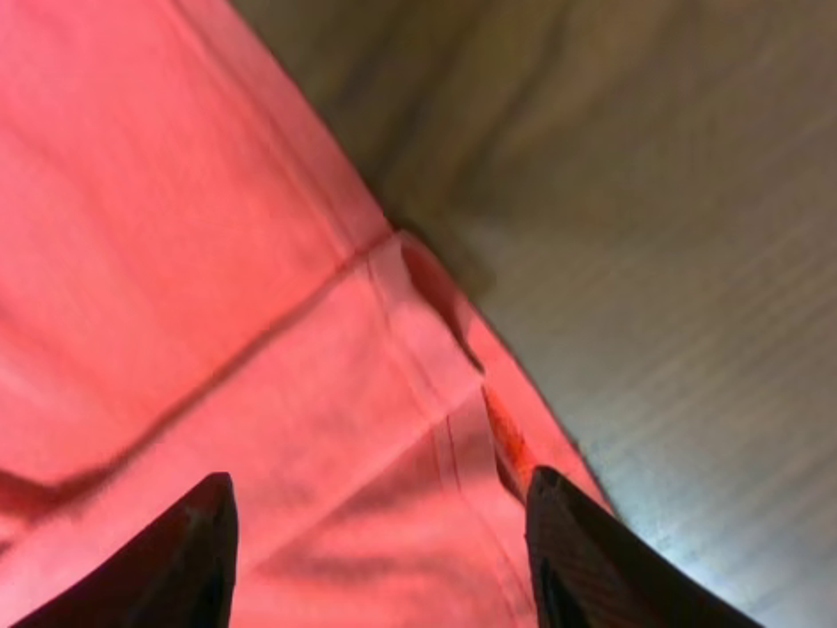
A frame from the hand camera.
- the red cloth seen at (128, 314) fingertip range (m): 0.134
